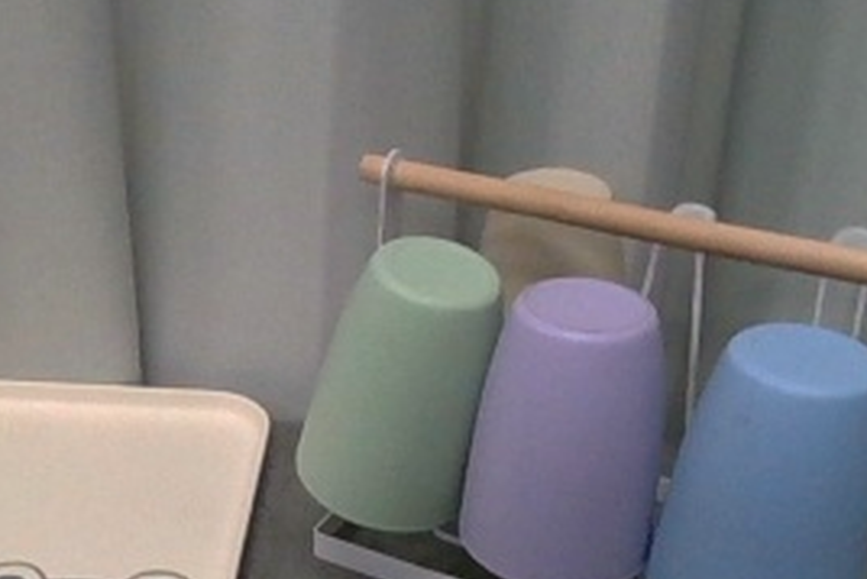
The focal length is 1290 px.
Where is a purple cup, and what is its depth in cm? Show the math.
Position in the image: (570, 431)
Edges: (477, 420), (660, 449)
Span in pixels = √((660 − 477)² + (449 − 420)²) = 185 px
Physical span ≈ 6.9 cm
Distance from the camera = focal length × physical span ÷ span in pixels = 1290 × 6.9 ÷ 185 = 48.1 cm
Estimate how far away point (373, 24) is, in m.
0.610
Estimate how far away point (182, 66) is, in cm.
64.4
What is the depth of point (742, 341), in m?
0.450
